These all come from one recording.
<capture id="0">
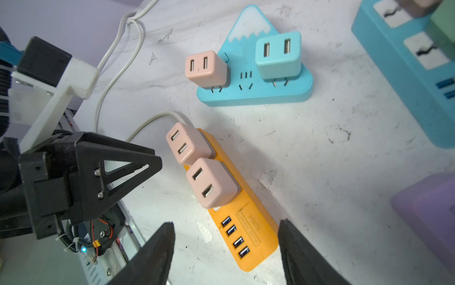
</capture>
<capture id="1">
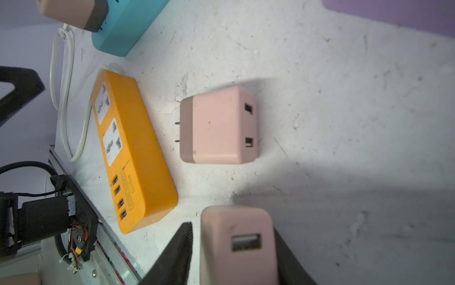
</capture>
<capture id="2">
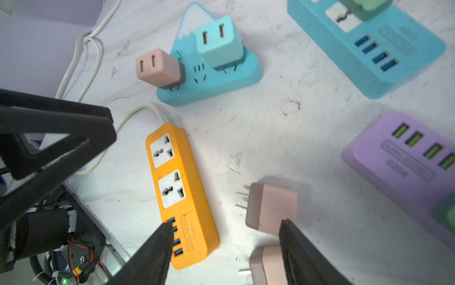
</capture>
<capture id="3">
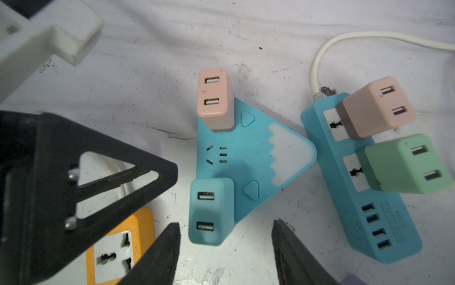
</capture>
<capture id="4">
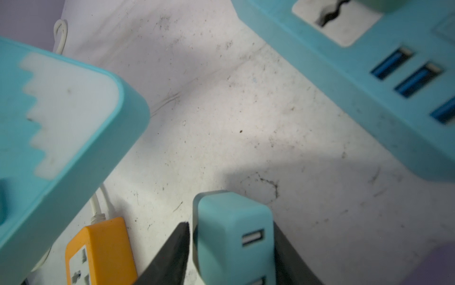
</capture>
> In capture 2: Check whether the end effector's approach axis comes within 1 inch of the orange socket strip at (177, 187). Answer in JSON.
{"result": false}
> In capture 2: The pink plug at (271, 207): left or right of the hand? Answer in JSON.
{"result": "right"}
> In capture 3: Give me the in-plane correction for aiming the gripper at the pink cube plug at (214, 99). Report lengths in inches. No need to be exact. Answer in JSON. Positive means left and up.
{"left_in": 0, "up_in": 2}
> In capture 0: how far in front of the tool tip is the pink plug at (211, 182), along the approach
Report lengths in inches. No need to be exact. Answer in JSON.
{"result_in": 2}
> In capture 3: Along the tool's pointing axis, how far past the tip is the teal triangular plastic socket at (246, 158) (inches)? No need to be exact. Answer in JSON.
{"result_in": 3}
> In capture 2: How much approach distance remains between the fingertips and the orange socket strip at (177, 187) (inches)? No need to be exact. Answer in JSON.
{"result_in": 3}
